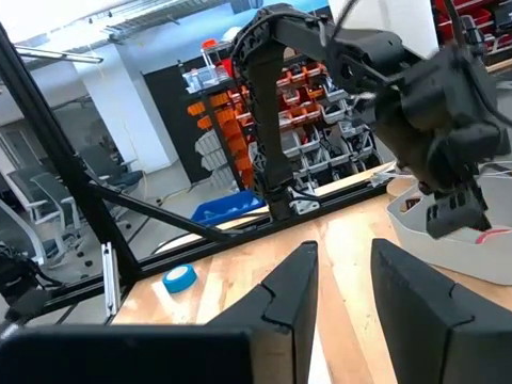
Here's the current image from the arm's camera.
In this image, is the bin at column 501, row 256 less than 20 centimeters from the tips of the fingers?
No.

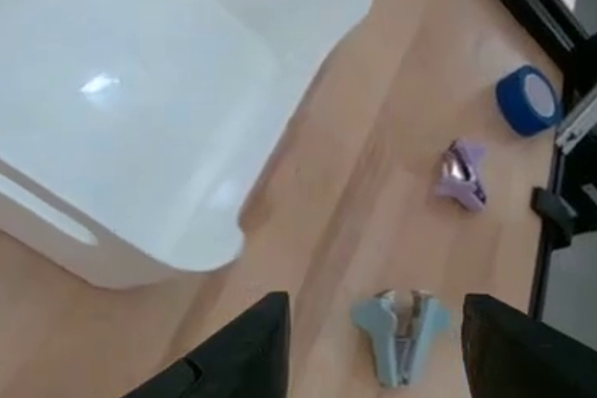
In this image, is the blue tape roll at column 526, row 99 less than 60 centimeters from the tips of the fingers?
Yes.

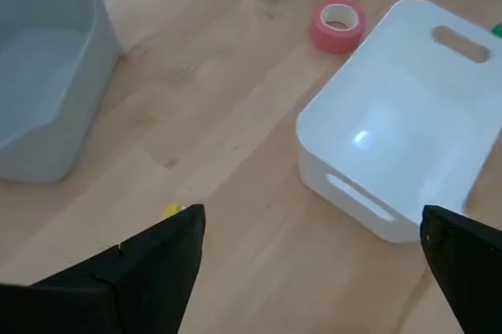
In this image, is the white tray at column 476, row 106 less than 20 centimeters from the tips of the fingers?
No.

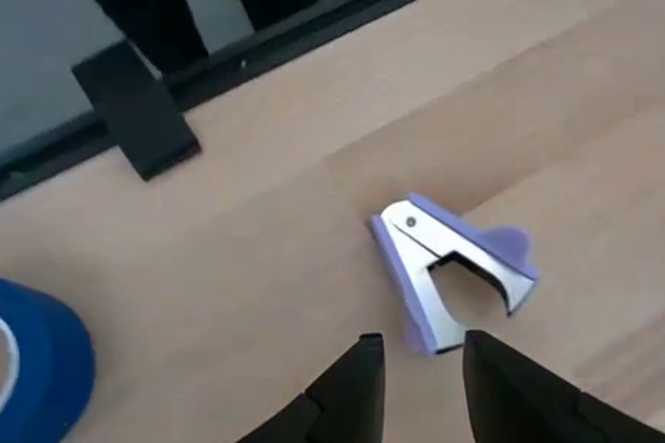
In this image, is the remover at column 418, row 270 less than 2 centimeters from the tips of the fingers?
No.

